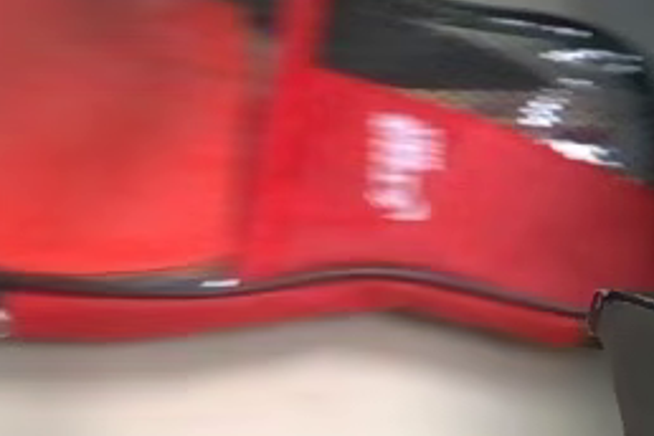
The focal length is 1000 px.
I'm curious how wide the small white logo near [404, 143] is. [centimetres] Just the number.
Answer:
2.2
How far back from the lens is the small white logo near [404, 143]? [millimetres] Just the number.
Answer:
280
